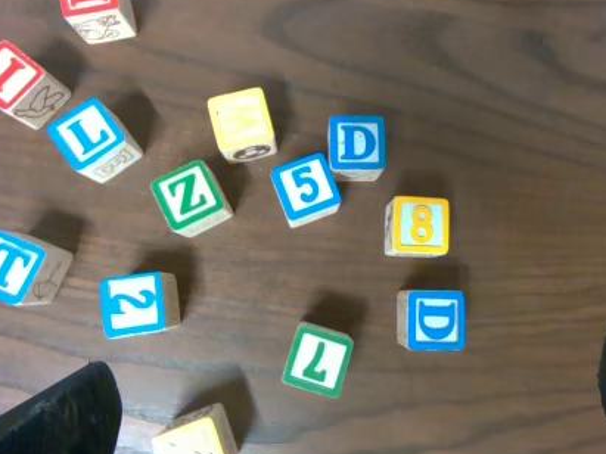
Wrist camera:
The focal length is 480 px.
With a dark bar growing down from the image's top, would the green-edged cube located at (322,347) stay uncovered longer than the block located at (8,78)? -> Yes.
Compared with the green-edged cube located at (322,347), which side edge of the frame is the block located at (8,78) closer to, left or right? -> Left.
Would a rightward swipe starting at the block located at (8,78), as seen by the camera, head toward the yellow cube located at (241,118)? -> Yes.
